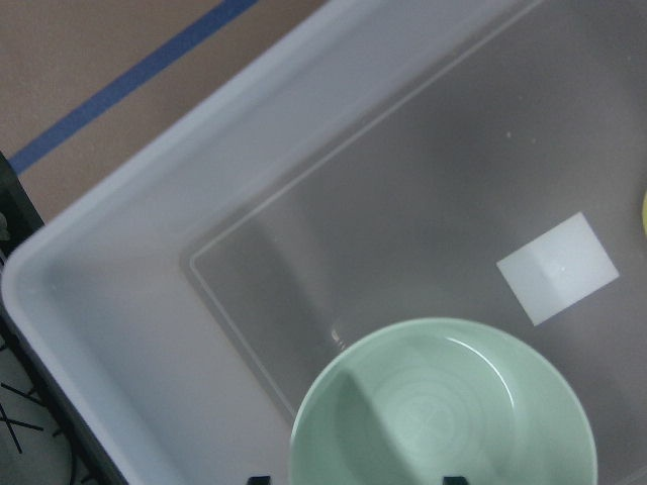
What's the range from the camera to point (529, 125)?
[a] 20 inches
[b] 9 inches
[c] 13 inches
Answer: b
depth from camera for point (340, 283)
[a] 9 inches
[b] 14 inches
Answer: a
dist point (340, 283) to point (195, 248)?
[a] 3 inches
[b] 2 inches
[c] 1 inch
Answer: a
